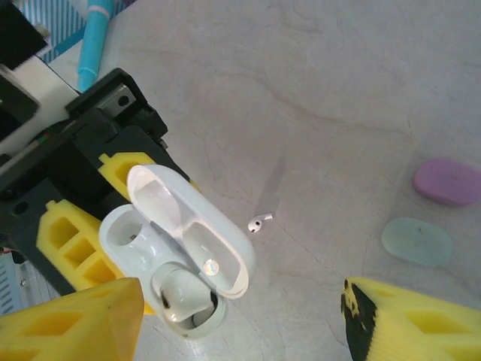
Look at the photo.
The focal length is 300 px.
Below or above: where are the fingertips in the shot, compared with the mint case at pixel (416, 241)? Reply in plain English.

In the shot, the fingertips are below the mint case at pixel (416, 241).

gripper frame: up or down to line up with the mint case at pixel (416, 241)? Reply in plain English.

In the gripper's frame, the vertical direction toward the mint case at pixel (416, 241) is down.

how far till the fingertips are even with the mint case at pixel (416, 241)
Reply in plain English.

The forward offset of the mint case at pixel (416, 241) from the gripper's fingertips along the tool axis is 158 millimetres.

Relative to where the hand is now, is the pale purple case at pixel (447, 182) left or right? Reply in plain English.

Compared with the jaws, the pale purple case at pixel (447, 182) is off to the right.

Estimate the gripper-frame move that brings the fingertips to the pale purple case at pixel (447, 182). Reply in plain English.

Using the gripper's own axes, the move from the fingertips to the pale purple case at pixel (447, 182) is 207 millimetres to the right, 57 millimetres down and 194 millimetres forward.

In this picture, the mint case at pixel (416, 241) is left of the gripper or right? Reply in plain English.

From the hand's current position, the mint case at pixel (416, 241) is to the right.

